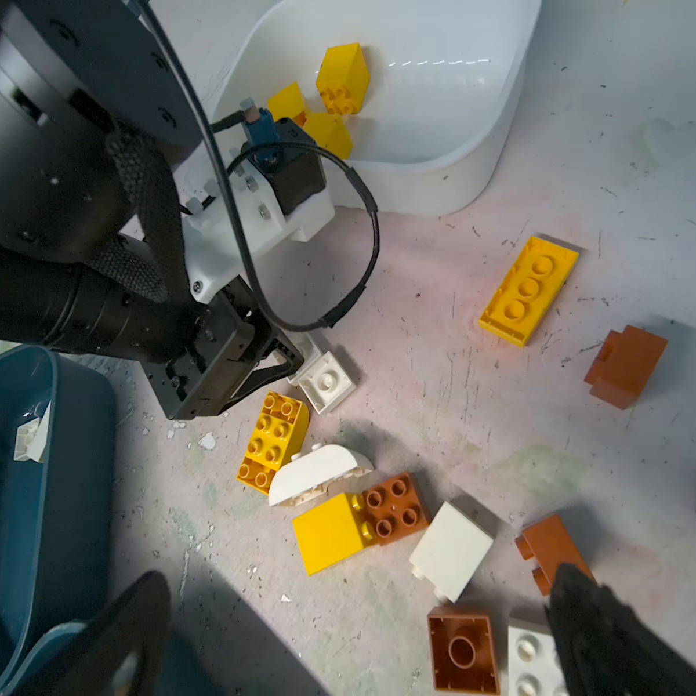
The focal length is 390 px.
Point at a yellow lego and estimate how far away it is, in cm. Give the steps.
Position in the image: (518, 305)
Edge pixels: (499, 336), (556, 244)
Size in the image = sqrt((556 - 499)^2 + (336 - 244)^2) = 108 px
True size: about 6.7 cm
Distance from the camera = focal length * true size / size in the image = 390 * 6.7 / 108 = 24.2 cm
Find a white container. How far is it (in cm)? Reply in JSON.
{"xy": [441, 49], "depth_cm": 32.9}
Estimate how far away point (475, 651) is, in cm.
19.7
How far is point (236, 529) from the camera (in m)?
0.290
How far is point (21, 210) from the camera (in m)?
0.111
